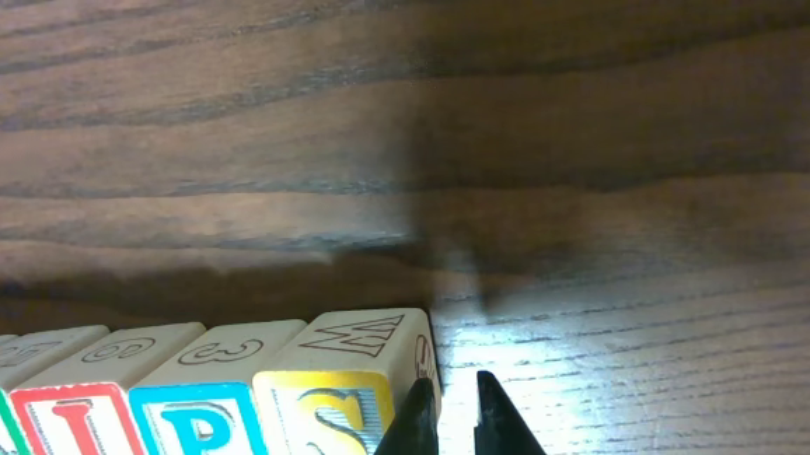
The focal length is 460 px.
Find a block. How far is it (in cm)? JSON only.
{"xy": [332, 385], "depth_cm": 8.9}
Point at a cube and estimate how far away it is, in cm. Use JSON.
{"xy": [192, 399], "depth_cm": 9.5}
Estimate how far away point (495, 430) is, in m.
0.070
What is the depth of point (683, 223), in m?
0.101
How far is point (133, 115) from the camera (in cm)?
11.1
